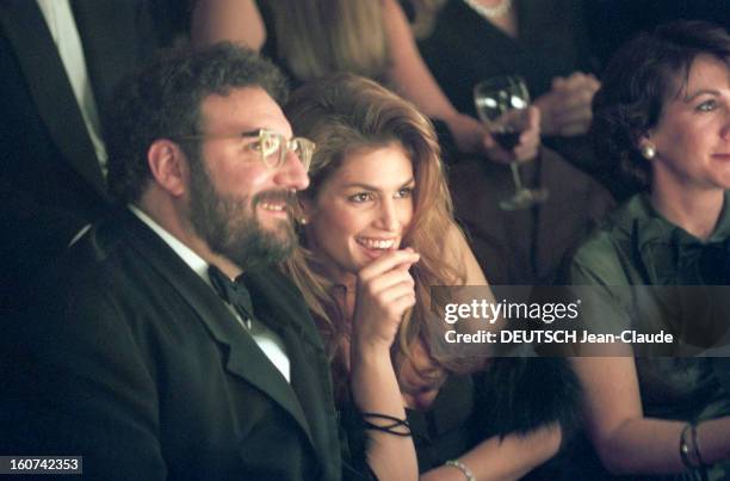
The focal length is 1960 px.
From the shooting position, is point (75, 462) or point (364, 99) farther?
point (364, 99)

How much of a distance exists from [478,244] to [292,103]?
0.59 meters

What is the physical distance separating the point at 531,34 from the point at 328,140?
2.43 feet

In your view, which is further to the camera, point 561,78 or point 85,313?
point 561,78

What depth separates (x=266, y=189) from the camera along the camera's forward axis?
13.6 ft

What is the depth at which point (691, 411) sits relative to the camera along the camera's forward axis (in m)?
4.58

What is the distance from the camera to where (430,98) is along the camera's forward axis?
15.1 ft

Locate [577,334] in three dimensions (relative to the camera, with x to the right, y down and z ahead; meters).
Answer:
(0.50, 0.22, 4.57)

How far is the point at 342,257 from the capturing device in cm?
435

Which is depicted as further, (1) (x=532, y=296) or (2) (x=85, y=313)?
(1) (x=532, y=296)

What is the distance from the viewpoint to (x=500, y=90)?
4.61 metres

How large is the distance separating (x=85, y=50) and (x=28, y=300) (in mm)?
612

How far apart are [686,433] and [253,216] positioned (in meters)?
1.18

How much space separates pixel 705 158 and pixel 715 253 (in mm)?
260

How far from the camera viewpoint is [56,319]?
3.87 meters

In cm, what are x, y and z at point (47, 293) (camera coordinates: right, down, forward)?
(-65, 11, 398)

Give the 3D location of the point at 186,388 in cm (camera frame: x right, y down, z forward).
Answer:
(-35, 29, 388)

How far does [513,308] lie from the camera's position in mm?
4590

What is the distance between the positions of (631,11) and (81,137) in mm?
1388

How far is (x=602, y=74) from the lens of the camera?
4.76 m

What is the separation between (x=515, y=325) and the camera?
4582 millimetres
